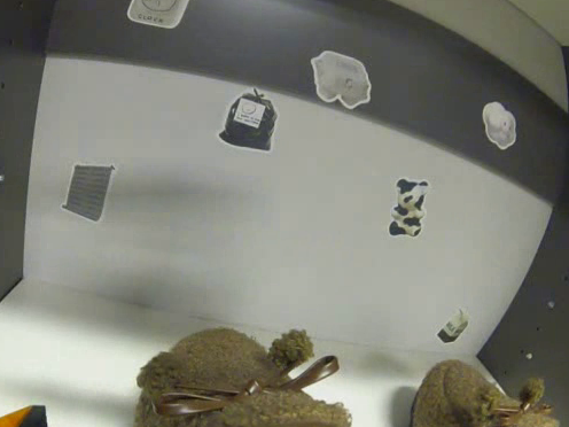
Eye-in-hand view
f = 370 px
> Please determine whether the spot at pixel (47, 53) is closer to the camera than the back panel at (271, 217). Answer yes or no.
yes
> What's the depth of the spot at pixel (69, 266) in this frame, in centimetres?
26.8 cm
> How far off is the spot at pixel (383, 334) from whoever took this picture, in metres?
0.391 m
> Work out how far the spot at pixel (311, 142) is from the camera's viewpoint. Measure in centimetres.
29.5 cm
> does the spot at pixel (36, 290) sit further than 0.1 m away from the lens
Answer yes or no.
yes
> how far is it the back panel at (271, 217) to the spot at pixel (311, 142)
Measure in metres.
0.077 m
